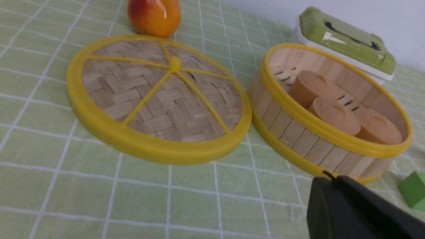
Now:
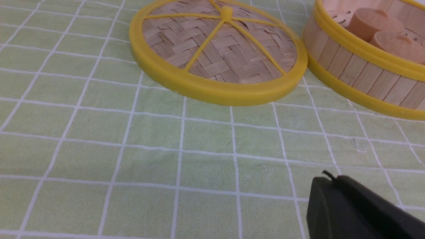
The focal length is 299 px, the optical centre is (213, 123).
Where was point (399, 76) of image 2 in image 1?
[333, 145]
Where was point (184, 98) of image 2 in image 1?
[120, 154]
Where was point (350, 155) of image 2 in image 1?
[284, 224]
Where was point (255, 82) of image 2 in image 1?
[197, 141]
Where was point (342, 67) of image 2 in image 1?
[282, 129]
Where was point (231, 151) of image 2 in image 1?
[164, 221]
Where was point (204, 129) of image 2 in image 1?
[138, 193]
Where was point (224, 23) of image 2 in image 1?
[172, 73]
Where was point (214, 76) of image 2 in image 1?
[155, 132]
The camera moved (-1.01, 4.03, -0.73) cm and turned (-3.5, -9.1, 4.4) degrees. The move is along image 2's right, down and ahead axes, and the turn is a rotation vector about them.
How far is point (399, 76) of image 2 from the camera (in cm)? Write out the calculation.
In image 1: (333, 145)
Lens distortion: small
With the camera's turn undone = (333, 145) rotated by (3.5, 9.1, -4.4) degrees = (393, 116)
Shift in y = 116 - 76 = 40 px
Pixels from centre = 116 - 123 = -7 px
Depth = (focal length * move down - pixels from centre * move ahead) / shift = (299 * 4.03 - (-7) * (-0.73)) / 40 = (1204.97 - 5.11) / 40 = 1199.86 / 40 = 30.0 cm
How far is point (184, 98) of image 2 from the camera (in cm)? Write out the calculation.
In image 1: (120, 154)
Lens distortion: small
With the camera's turn undone = (120, 154) rotated by (3.5, 9.1, -4.4) degrees = (172, 140)
Shift in y = 140 - 98 = 42 px
Pixels from centre = 140 - 123 = 17 px
Depth = (focal length * move down - pixels from centre * move ahead) / shift = (299 * 4.03 - 17 * (-0.73)) / 42 = (1204.97 - (-12.41)) / 42 = 1217.38 / 42 = 29.0 cm
